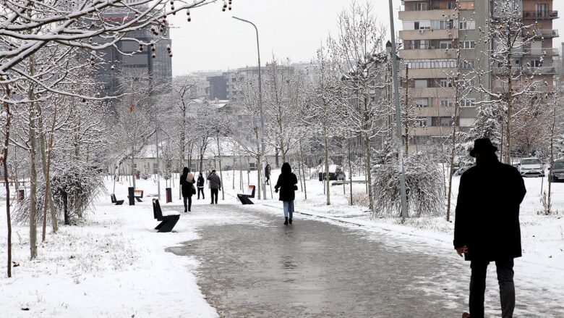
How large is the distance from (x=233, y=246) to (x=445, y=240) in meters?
4.56

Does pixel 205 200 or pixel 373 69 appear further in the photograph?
pixel 205 200

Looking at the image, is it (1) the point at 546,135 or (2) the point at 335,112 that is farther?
(1) the point at 546,135

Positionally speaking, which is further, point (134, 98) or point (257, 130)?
point (134, 98)

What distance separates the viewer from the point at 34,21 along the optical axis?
18.5ft

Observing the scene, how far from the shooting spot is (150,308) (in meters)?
8.16

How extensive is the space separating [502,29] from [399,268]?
11797mm

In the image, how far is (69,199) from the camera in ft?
70.1

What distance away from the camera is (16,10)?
5.84 m

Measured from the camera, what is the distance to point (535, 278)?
390 inches

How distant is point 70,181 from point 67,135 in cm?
233

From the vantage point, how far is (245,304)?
848 cm

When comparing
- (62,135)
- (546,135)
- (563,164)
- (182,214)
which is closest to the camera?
(62,135)

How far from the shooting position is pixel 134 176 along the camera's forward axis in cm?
5375

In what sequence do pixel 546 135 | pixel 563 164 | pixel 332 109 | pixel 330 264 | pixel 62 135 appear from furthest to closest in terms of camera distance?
pixel 546 135, pixel 563 164, pixel 332 109, pixel 62 135, pixel 330 264

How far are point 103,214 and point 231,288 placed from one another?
763 inches

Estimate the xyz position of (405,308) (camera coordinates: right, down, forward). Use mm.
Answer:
(1451, 1761, 8070)

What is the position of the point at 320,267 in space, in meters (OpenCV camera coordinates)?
(0.65, 1.82, 11.49)

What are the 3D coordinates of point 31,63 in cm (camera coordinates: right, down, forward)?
(-548, -209, 1501)

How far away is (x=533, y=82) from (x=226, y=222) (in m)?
10.9

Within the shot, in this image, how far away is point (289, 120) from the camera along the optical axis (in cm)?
5456

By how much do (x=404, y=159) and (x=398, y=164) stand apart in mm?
765

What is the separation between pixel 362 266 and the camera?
37.8 feet
